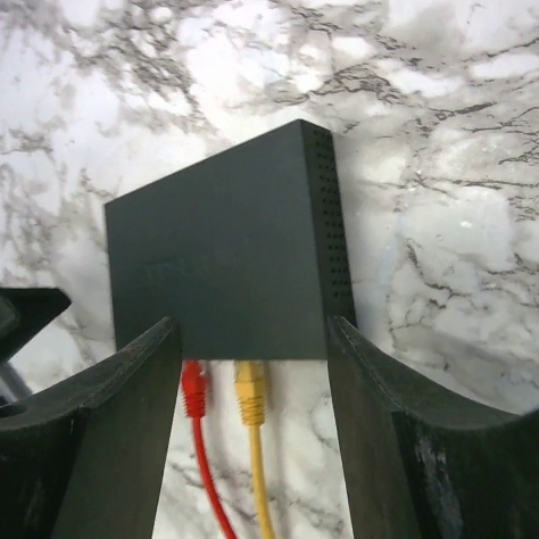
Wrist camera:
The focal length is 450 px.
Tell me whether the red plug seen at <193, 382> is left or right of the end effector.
Left.
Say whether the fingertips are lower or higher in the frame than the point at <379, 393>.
Higher.
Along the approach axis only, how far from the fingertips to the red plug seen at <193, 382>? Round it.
0.03 meters.
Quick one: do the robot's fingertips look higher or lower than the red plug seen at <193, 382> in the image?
Higher.
